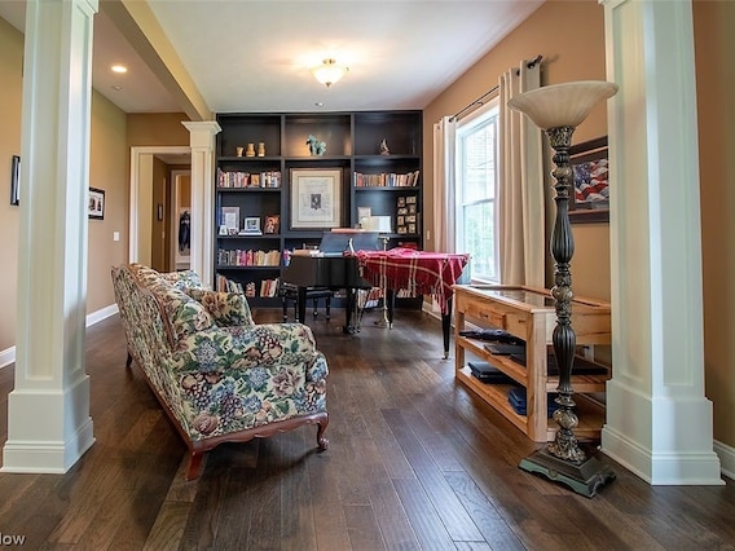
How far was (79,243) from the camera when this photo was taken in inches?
75.0

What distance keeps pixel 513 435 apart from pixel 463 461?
41 centimetres

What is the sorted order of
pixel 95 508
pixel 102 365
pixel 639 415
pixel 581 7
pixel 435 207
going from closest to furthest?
1. pixel 95 508
2. pixel 639 415
3. pixel 581 7
4. pixel 102 365
5. pixel 435 207

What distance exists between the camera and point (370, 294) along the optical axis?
16.6 ft

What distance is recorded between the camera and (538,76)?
3116mm

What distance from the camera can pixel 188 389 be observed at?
1.64 m

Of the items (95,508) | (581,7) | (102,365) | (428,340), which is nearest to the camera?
(95,508)

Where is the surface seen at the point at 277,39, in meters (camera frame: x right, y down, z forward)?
(-0.80, -2.10, 3.70)

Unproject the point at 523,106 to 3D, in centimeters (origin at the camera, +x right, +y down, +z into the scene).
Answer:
(65, -71, 176)

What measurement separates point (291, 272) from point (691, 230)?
302cm

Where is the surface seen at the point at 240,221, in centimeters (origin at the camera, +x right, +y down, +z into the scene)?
(-190, -80, 619)

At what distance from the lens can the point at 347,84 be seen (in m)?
4.85

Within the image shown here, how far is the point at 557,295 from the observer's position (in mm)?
1805

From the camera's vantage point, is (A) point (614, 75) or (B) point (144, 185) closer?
(A) point (614, 75)

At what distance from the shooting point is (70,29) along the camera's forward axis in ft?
5.91

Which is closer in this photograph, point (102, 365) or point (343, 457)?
point (343, 457)

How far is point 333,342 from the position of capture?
4117 mm

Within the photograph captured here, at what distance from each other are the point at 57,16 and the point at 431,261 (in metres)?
2.62

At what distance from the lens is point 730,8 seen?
1.71 m

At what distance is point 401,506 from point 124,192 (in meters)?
5.63

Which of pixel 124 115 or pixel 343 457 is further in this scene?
pixel 124 115

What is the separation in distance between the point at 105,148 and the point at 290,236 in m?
2.51

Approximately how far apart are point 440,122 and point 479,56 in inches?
41.9
